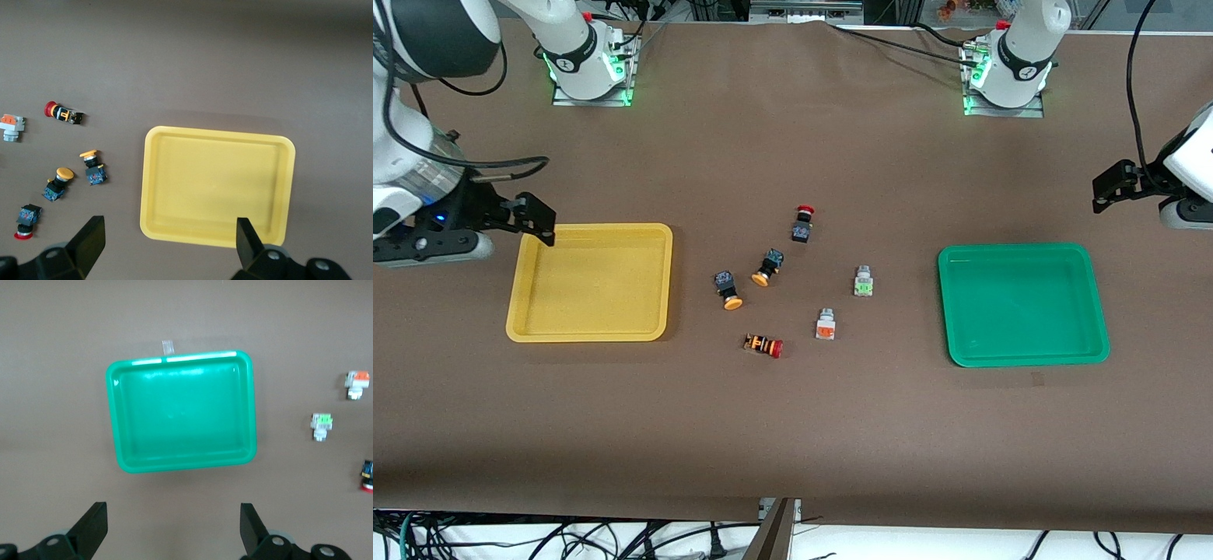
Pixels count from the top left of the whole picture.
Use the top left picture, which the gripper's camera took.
Q: how wide the tray @ 216,184 is? Give it in centimeters. Format: JSON
A: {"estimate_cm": 33.2}
Q: At what distance from the camera does the tray @ 216,184 appear? Give it in centimeters. Format: JSON
A: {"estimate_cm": 53.3}
